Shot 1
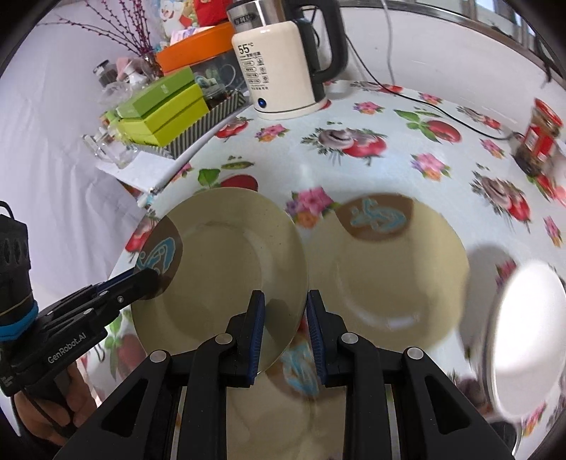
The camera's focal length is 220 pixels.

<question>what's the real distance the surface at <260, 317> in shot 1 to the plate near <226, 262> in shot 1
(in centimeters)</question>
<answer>6.5</answer>
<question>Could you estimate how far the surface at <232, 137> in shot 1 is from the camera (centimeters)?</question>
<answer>34.7</answer>
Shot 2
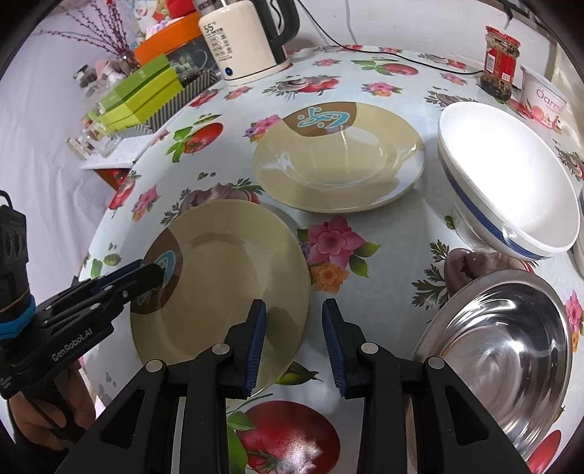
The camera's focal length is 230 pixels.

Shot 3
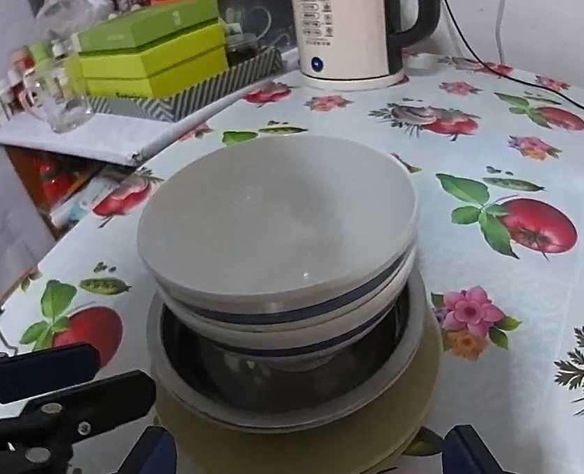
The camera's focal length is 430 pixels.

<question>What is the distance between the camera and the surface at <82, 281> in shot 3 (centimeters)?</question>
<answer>32.7</answer>
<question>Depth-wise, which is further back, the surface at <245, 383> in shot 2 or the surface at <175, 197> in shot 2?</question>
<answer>surface at <175, 197> in shot 2</answer>
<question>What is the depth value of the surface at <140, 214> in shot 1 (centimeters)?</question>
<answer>98.2</answer>
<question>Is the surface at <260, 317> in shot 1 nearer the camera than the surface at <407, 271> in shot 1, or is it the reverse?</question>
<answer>surface at <260, 317> in shot 1</answer>
